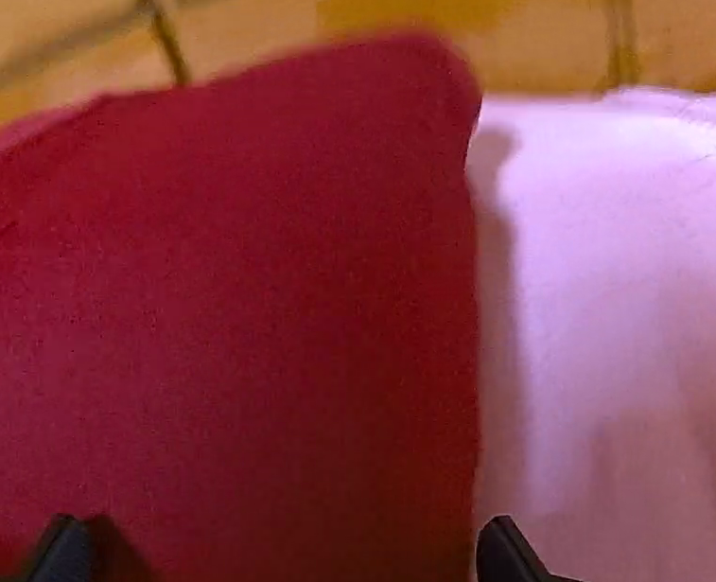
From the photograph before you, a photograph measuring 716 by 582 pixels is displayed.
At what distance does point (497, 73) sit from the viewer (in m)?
0.430

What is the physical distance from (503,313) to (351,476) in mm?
112

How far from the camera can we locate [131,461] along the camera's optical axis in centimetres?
12.2

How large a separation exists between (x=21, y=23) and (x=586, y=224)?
1.789 feet

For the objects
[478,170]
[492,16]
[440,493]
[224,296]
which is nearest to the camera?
[440,493]

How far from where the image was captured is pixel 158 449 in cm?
12.4

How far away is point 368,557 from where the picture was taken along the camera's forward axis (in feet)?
0.361

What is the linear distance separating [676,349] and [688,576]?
8.5 cm

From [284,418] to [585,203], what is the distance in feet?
0.638

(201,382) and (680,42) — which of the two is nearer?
(201,382)

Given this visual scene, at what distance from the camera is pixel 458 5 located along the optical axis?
0.405 metres

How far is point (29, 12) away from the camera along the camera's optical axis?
1.534ft

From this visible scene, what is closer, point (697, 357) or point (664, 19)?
point (697, 357)

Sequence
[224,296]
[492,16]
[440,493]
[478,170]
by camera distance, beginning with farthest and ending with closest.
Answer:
[492,16], [478,170], [224,296], [440,493]

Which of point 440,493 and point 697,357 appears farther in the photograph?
point 697,357

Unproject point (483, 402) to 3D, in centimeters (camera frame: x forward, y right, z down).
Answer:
(18.2, 4.1, 3.5)

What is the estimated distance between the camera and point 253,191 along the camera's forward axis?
7.19 inches

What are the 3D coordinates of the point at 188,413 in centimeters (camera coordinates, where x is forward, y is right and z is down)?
(13.0, -3.9, 2.8)

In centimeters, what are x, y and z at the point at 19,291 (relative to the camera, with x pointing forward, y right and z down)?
(16.0, -10.4, -0.2)

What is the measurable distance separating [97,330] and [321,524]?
0.082 meters

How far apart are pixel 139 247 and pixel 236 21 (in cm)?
36.0

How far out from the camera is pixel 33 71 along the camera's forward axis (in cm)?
51.0

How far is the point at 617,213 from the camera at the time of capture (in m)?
0.250
